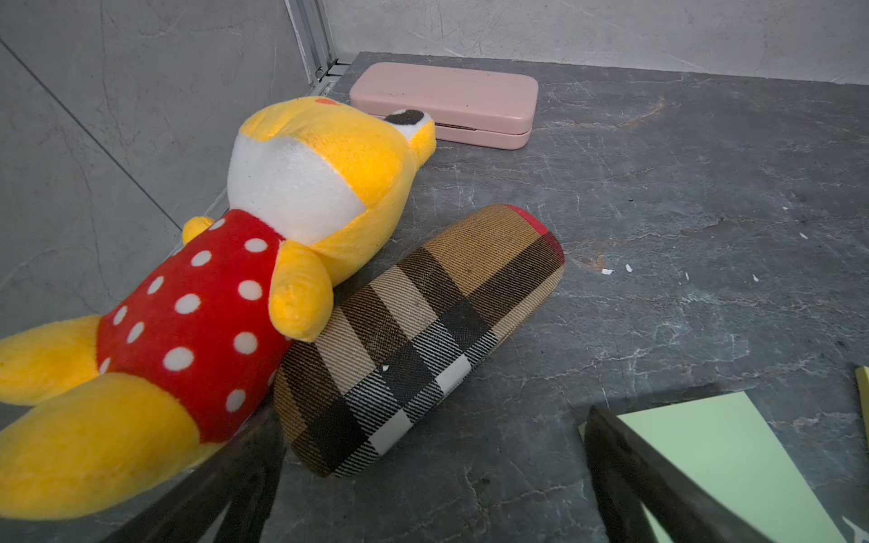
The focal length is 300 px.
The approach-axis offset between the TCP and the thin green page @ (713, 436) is 0.02 m.
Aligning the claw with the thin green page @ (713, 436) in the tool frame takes 0.12 m right and 0.03 m down.
